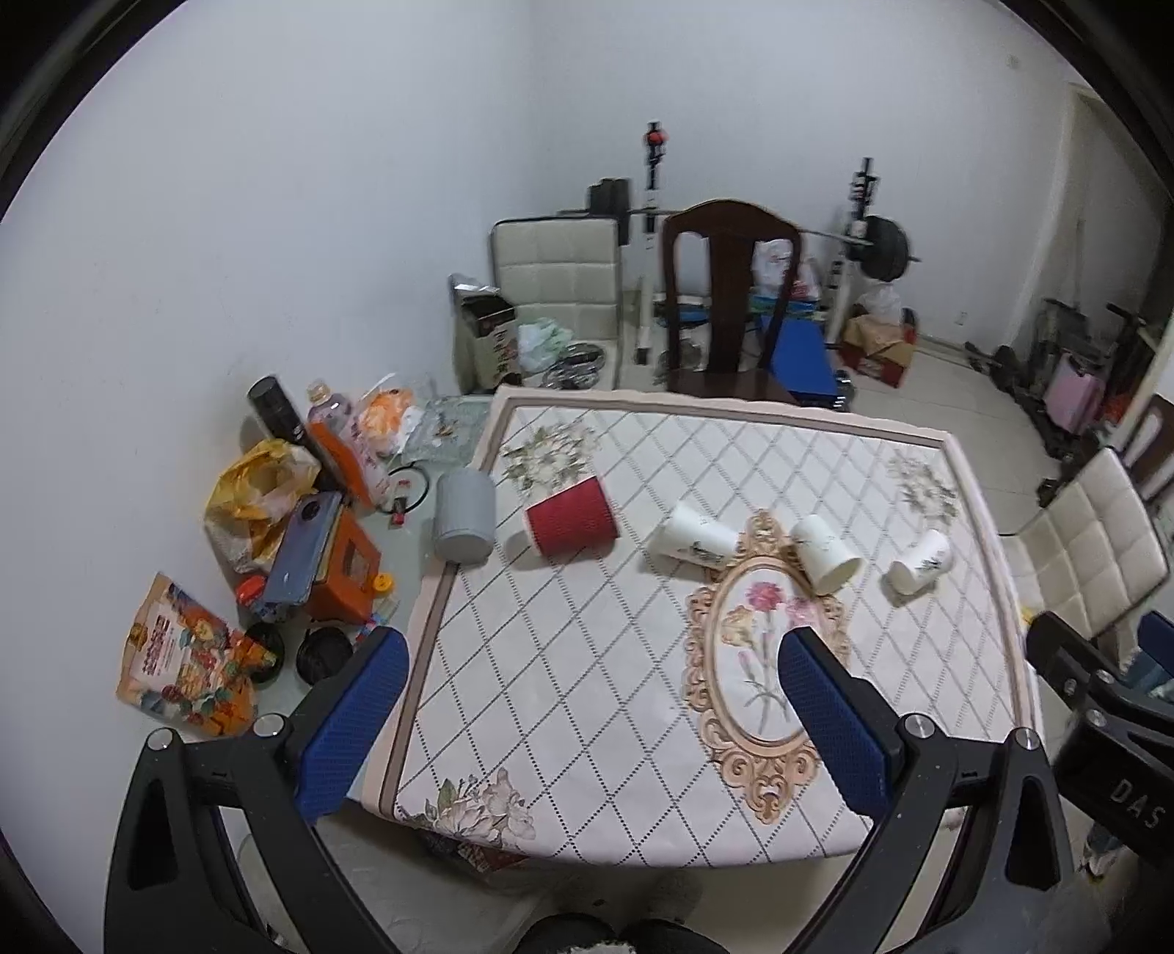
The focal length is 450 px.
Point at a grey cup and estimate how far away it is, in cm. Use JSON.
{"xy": [464, 516], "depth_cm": 55.1}
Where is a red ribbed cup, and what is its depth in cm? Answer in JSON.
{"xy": [571, 516], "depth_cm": 54.7}
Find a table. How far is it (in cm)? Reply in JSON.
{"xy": [588, 698], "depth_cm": 47.4}
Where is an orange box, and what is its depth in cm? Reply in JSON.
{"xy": [345, 566], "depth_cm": 50.0}
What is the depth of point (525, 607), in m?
0.55
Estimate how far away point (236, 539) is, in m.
0.46
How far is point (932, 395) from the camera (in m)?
1.90
